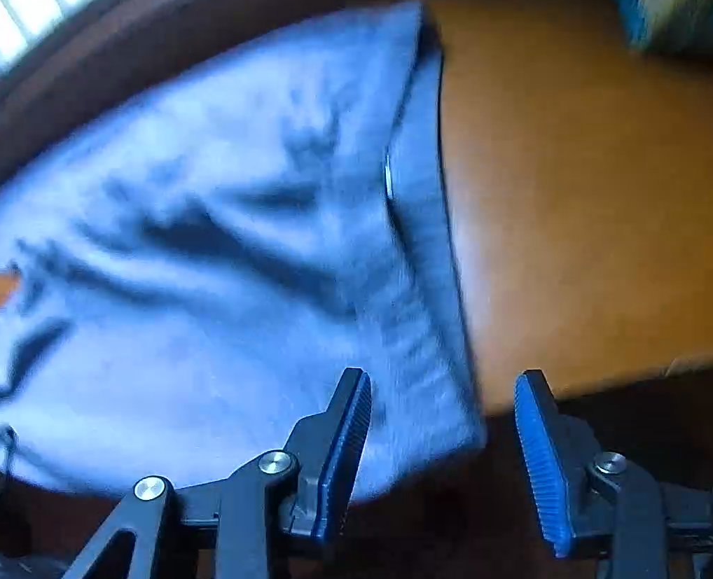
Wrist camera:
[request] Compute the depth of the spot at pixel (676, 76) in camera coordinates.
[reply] Maybe 22.3 cm.
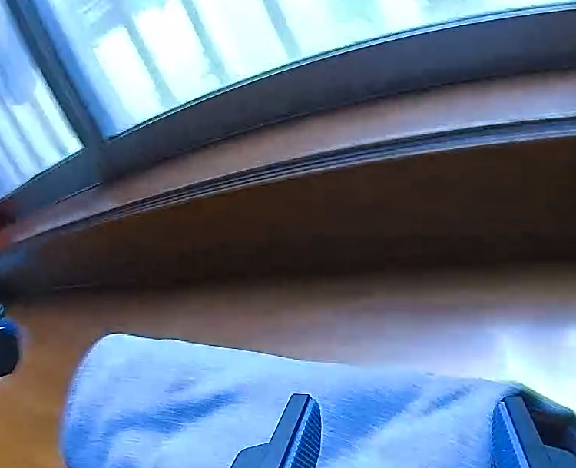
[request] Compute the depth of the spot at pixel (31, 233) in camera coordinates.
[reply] Maybe 62.6 cm.
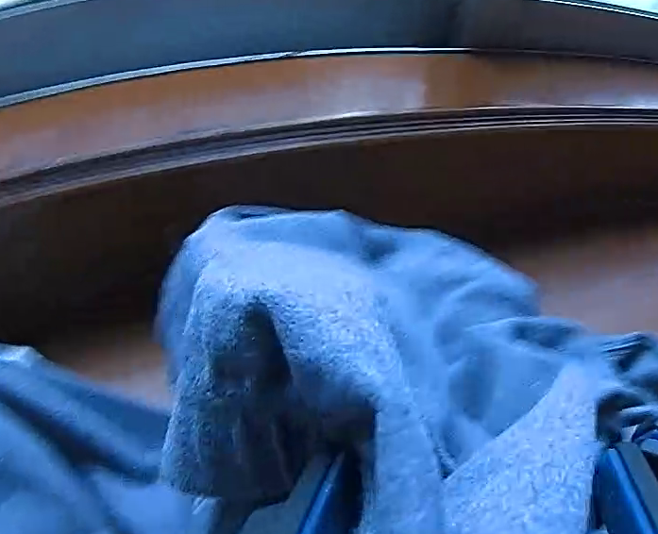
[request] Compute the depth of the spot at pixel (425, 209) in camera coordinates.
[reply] Maybe 38.3 cm.
